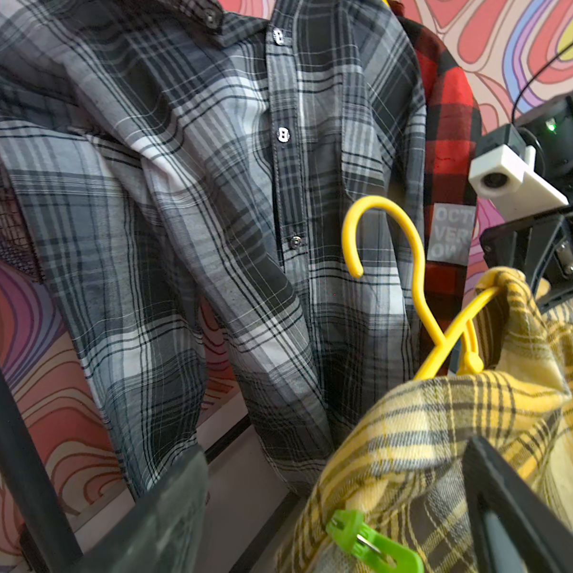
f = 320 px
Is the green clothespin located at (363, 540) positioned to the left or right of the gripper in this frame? right
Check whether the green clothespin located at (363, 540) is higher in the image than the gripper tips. no
